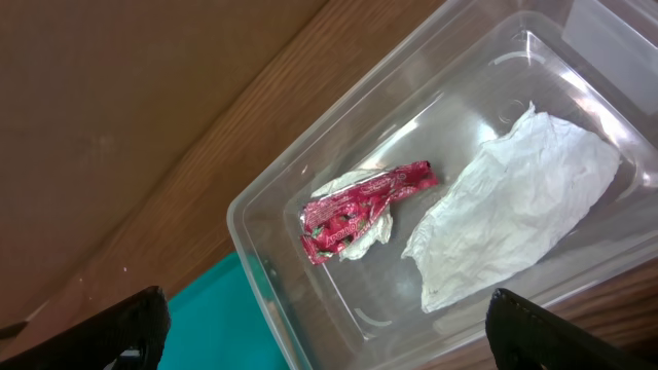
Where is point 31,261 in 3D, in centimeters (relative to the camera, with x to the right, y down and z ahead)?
(-51.2, 13.5, 57.4)

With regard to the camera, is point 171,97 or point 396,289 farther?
point 171,97

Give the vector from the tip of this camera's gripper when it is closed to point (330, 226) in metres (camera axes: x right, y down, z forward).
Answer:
(0.005, 0.006, 0.224)

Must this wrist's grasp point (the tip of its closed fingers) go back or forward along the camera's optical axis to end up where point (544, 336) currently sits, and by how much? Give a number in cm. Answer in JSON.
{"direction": "back", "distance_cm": 2.4}

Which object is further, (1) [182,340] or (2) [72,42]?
(1) [182,340]

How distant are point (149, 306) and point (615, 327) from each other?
0.32 metres

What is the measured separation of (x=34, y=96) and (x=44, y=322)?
68.7 cm

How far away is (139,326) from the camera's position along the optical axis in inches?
3.19

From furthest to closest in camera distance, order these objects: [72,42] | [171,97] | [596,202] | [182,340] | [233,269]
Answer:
[182,340]
[233,269]
[171,97]
[72,42]
[596,202]

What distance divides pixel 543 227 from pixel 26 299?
932mm

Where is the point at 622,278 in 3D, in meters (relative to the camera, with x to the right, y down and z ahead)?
(0.222, 0.071, 0.247)

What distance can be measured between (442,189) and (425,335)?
0.455ft

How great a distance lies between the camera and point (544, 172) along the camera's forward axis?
0.26 metres

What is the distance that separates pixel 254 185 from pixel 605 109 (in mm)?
290

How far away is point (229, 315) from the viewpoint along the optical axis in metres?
0.45

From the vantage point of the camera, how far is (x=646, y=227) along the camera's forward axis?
0.24 metres

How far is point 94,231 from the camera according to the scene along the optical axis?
1.931 ft

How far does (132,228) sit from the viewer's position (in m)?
0.59

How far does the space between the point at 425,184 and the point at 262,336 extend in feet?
0.93

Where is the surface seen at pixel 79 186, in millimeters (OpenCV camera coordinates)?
(-351, 4, 471)

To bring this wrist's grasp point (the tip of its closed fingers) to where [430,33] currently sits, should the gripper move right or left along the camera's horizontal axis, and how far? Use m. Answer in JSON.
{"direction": "right", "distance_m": 0.076}

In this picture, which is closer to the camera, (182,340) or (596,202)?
(596,202)

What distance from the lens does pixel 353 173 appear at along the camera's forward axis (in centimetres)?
33.1

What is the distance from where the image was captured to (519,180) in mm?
271

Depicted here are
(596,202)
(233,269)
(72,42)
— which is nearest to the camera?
(596,202)

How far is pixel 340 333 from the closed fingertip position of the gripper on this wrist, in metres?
0.30

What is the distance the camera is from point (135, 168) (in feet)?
1.63
